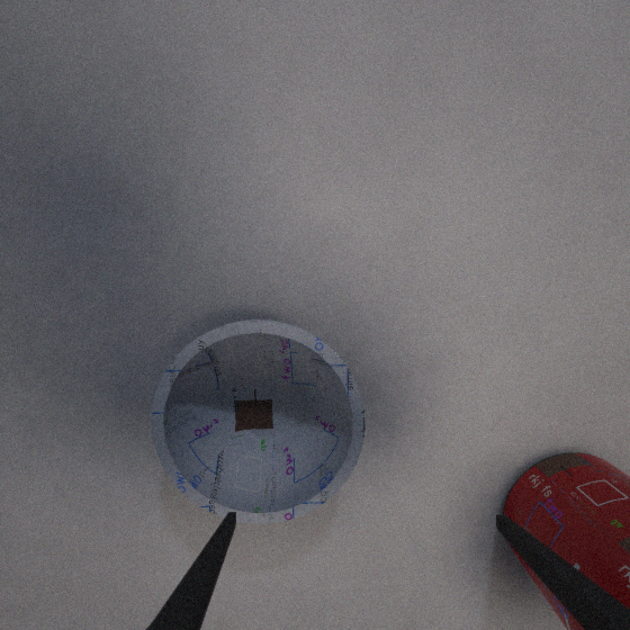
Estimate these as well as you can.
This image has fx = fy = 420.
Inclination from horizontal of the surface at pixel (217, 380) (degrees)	44
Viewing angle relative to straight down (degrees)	8
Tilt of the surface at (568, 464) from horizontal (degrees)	90
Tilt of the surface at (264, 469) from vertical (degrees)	37
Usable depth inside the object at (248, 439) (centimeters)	3.2
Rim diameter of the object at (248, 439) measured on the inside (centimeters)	7.5
